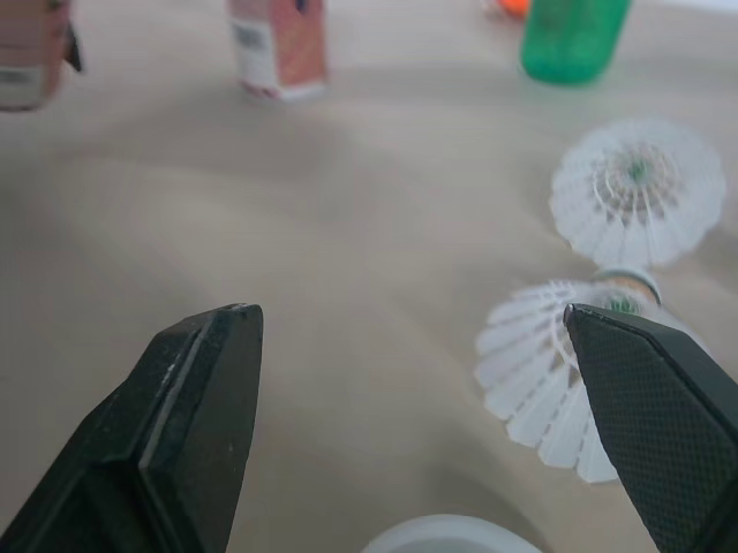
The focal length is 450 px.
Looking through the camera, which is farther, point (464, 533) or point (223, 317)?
point (464, 533)

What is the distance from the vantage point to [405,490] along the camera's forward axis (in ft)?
0.389

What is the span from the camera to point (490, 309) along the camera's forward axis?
168 mm

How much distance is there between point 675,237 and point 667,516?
0.166 m

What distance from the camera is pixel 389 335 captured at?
0.159 metres

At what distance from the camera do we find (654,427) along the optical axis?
0.229 ft

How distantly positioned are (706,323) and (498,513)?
4.37 inches

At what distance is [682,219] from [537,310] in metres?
0.094

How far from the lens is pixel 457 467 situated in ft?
0.410

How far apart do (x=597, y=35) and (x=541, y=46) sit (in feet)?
0.125

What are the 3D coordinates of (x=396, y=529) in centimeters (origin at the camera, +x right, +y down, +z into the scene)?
(0.6, 6.1, 10.8)

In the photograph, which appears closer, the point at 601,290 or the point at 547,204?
the point at 601,290

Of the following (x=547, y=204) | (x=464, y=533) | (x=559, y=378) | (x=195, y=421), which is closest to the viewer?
(x=195, y=421)

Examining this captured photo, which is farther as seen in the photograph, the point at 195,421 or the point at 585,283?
the point at 585,283

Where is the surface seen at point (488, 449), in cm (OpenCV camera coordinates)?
(3.4, 5.0, 12.9)

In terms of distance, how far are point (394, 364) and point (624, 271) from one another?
10.4 cm

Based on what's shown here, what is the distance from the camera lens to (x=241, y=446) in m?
0.078

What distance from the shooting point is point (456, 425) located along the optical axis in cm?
13.5

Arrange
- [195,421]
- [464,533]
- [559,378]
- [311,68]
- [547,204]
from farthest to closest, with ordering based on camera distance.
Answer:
[311,68] > [547,204] > [559,378] > [464,533] > [195,421]

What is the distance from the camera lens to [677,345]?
71 millimetres

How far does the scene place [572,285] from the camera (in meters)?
0.174

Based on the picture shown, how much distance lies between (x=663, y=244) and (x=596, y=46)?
20.3 cm

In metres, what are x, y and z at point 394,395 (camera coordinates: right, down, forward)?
(0.007, 0.037, 0.141)
